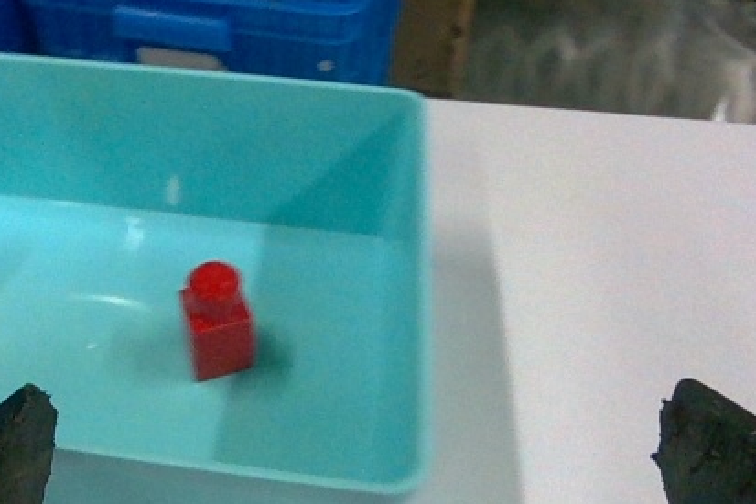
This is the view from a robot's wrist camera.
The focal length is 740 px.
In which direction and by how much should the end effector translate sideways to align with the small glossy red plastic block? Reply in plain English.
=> That's 1.6 inches left.
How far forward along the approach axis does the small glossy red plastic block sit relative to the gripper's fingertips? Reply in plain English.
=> About 8.2 inches along the axis.
